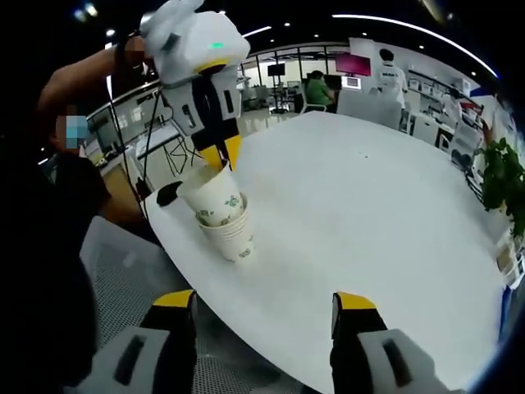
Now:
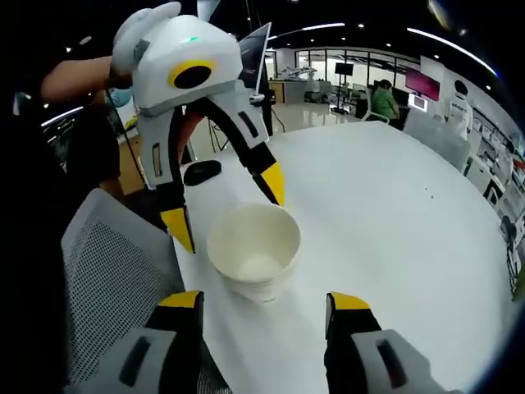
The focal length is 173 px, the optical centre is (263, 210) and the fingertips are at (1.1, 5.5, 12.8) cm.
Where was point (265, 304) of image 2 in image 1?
[245, 264]
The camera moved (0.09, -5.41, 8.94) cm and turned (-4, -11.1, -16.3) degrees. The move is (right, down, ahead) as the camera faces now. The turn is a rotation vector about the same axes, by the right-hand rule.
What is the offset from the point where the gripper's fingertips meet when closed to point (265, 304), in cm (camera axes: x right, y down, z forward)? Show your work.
Same point in image 1: (245, 264)
Lens distortion: too large to triangulate
Depth by eye ~ 19.5 cm
Right of the camera ~ 0.2 cm
Down from the camera ~ 11.9 cm
From the fingertips = (right, down, depth) - fingertips = (0.2, 11.9, 19.5) - (1.1, 5.5, 12.8) = (-0.9, 6.4, 6.7) cm
Is that point where the fingertips would close? no
